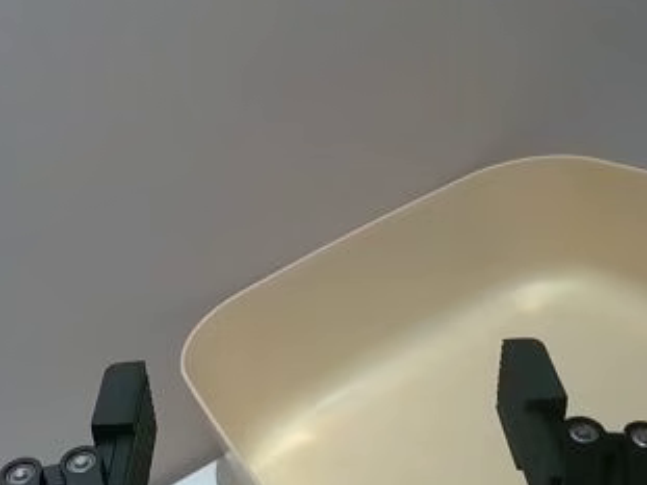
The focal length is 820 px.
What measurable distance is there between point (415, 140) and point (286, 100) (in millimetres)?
80

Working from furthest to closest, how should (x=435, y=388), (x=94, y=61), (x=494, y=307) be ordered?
(x=494, y=307) > (x=435, y=388) > (x=94, y=61)

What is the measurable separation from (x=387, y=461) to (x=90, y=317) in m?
0.150

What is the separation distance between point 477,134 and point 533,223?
0.060 meters

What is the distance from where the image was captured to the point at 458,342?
44.6cm

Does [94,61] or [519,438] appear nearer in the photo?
[519,438]

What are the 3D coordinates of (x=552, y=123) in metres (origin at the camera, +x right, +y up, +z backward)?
(0.131, 0.069, -0.475)

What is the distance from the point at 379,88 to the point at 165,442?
0.206 meters

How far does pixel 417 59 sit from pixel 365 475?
0.672 ft

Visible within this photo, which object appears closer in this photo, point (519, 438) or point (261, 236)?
point (519, 438)

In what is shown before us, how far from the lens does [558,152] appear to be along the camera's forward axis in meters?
0.483

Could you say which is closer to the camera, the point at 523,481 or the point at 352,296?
the point at 523,481

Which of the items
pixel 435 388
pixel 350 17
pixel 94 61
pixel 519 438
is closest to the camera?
pixel 519 438

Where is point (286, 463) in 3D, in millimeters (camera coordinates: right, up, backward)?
(-18, -104, -392)

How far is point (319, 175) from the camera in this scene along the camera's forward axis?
408 millimetres

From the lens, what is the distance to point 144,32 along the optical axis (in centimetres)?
34.5

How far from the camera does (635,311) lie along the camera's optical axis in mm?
428

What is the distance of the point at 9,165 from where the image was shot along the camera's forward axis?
33.2 centimetres

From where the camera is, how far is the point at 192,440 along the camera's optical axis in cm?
41.4

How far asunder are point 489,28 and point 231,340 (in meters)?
0.212

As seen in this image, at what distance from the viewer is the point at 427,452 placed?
0.380 metres

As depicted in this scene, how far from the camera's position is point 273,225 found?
15.87 inches

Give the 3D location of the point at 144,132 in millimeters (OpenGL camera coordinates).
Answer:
(-79, 49, -357)
